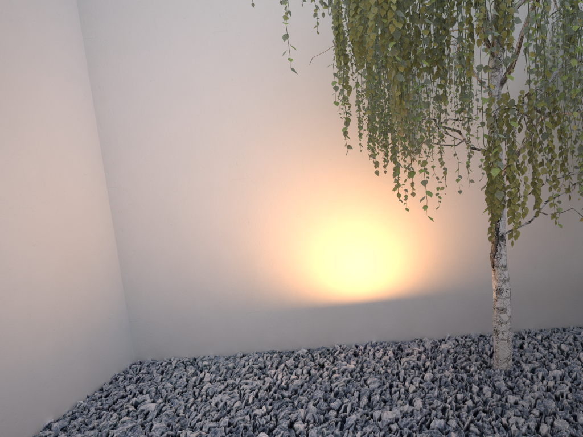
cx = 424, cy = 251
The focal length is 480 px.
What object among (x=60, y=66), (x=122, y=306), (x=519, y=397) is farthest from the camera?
(x=122, y=306)

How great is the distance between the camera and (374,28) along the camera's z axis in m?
1.66

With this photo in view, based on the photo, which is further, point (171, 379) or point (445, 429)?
point (171, 379)

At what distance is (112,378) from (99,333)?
12.0 inches

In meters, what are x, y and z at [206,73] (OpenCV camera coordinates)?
(-1.36, -1.08, 2.91)

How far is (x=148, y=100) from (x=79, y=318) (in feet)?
4.37

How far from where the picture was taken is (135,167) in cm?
298

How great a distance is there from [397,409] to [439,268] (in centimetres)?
112

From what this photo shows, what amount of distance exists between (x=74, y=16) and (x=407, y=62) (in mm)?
2424

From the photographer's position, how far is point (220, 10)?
2.85 metres

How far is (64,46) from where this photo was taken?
8.78ft

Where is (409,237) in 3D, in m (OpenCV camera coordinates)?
(-0.11, -0.09, 3.14)

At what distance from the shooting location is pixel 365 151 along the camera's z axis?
3.03 meters

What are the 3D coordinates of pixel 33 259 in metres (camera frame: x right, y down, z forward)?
(-1.95, 0.04, 2.38)

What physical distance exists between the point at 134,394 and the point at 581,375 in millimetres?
2487

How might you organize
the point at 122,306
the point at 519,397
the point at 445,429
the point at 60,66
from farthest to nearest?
the point at 122,306
the point at 60,66
the point at 519,397
the point at 445,429

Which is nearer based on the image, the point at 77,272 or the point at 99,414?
the point at 99,414

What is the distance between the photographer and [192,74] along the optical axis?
290cm

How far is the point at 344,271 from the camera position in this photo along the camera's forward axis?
3158 millimetres

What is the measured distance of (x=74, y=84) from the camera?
275 cm

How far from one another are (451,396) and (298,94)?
2.02 m

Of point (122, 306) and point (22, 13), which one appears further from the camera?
point (122, 306)

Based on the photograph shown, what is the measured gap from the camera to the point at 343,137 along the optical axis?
9.88 ft
